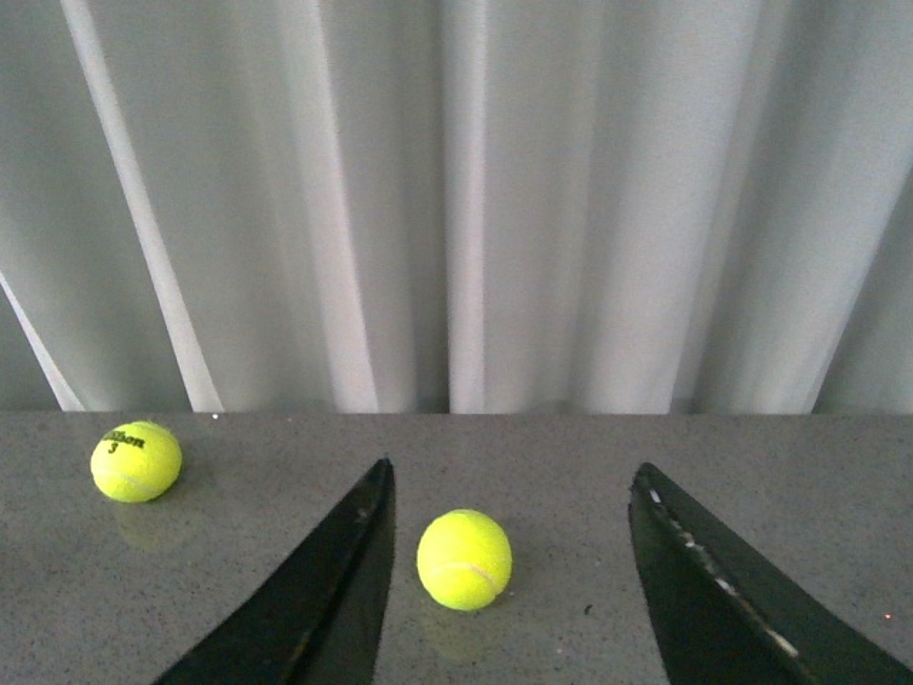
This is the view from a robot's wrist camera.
- What width must the gripper clear to close on the ball at pixel (464, 560)? [inches] Leave out the unit.
= 2.6
- distance camera the ball at pixel (464, 560)
[inches] Leave out the unit.
= 14.9
